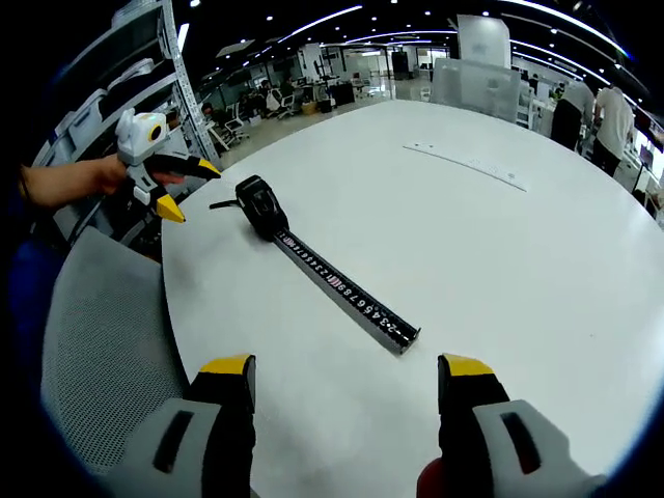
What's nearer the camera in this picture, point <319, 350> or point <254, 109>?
point <319, 350>
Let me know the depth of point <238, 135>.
approximately 3.94 meters
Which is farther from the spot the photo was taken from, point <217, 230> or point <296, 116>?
point <296, 116>
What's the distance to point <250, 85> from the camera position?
approximately 4.35 meters
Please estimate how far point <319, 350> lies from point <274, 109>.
approximately 5.83 meters
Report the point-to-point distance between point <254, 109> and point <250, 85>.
approximately 0.86 meters
